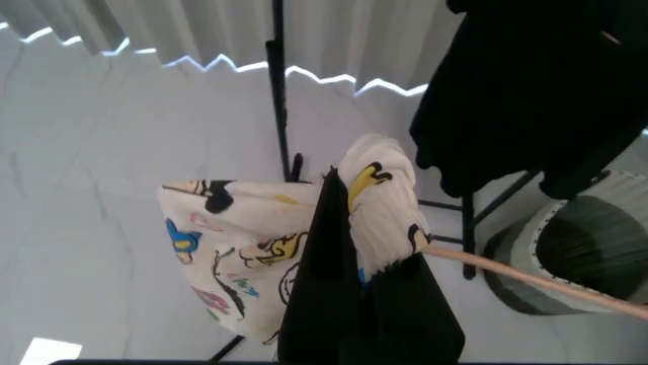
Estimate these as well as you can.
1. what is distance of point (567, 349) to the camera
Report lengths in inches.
44 inches
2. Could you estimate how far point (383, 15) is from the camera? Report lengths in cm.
130 centimetres
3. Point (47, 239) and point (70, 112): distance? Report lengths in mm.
583 millimetres
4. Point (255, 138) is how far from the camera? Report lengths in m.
1.42 metres
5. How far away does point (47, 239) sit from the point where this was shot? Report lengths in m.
1.16 metres
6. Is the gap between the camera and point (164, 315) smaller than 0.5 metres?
no
